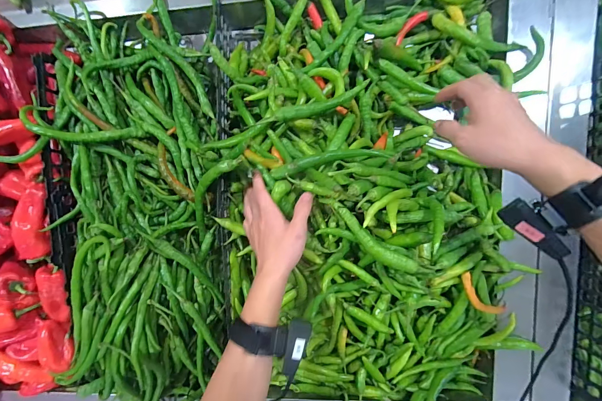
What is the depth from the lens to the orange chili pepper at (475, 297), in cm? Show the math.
Edges: (461, 275), (500, 314)
Real span across the line of sight ≈ 8.5 cm
Apparent span = sqrt((500 - 461)^2 + (314 - 275)^2) = 55 px
Focal length ≈ 300 px
Distance = focal length * real span / apparent span = 300 * 8.5 / 55 = 46.4 cm
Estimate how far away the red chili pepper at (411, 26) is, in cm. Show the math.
Edges: (395, 44), (428, 13)
Real span across the line of sight ≈ 7.6 cm
Apparent span = sqrt((428 - 395)^2 + (44 - 13)^2) = 45 px
Distance = focal length * real span / apparent span = 300 * 7.6 / 45 = 50.7 cm
